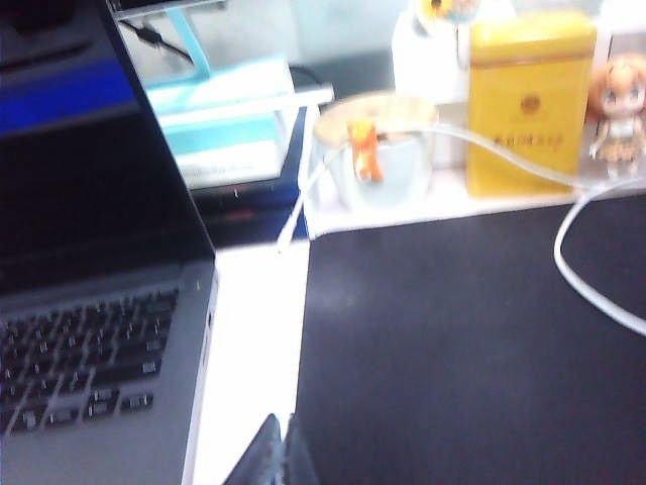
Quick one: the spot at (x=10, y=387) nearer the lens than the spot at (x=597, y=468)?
no
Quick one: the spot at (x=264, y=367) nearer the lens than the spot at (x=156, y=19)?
yes
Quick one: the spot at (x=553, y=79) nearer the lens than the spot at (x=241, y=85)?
yes
